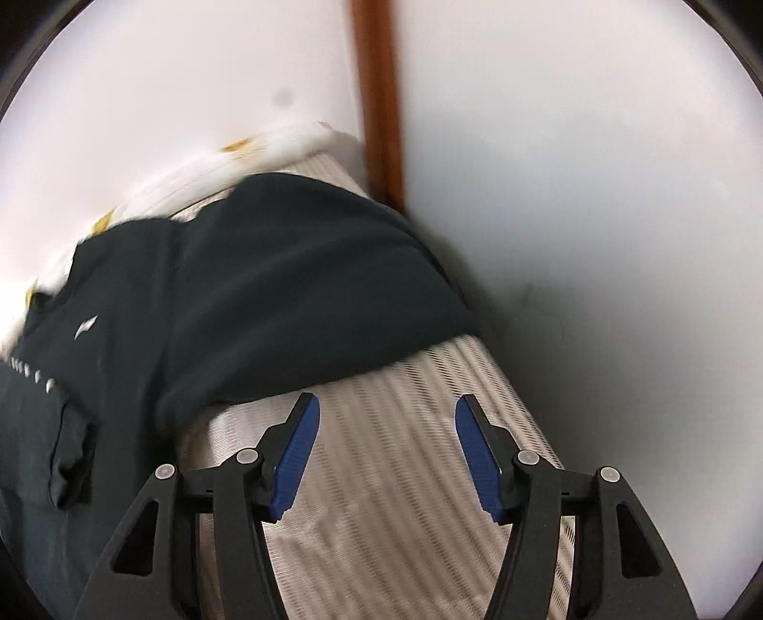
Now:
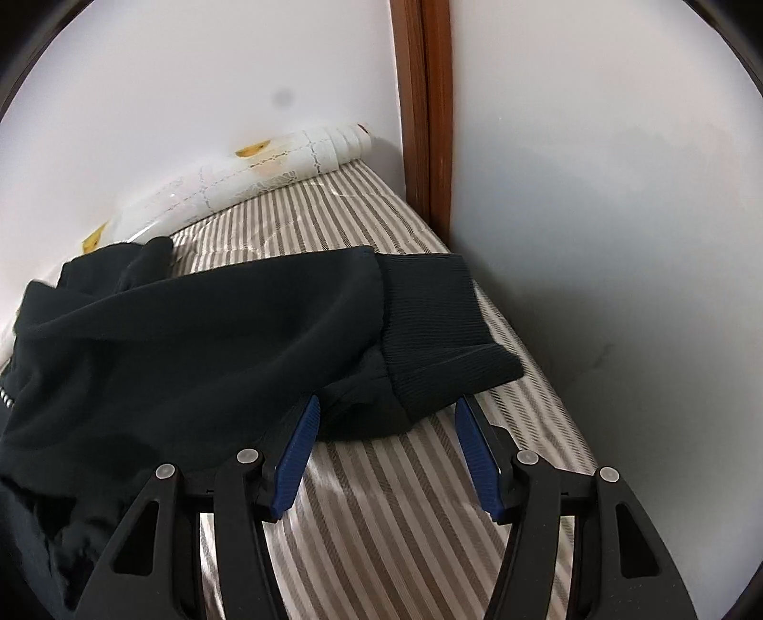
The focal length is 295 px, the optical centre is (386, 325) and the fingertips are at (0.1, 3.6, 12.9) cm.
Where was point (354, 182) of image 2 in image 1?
[321, 170]
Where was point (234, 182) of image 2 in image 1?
[223, 171]
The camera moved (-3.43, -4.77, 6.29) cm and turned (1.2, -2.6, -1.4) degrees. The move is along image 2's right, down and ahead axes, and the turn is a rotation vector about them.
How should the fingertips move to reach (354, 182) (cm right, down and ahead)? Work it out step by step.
In image 1: (321, 170)
Lens distortion: too large to triangulate
Depth by eye: about 24.6 cm
Right of the camera: about -2.9 cm
Down from the camera: about -13.0 cm
Offset = (right, down, depth) - fingertips = (-2.9, -13.0, 24.6) - (0.1, 3.6, 12.9) = (-3.0, -16.6, 11.7) cm
If I closed now, would that point be between the fingertips? no
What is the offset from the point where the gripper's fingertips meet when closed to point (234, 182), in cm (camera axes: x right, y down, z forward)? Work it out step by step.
In image 1: (223, 171)
Lens distortion: too large to triangulate
Depth by eye: about 24.2 cm
Right of the camera: about -15.2 cm
Down from the camera: about -14.3 cm
Offset = (right, down, depth) - fingertips = (-15.2, -14.3, 24.2) - (0.1, 3.6, 12.9) = (-15.3, -17.9, 11.3) cm
If I closed now, would that point be between the fingertips? no
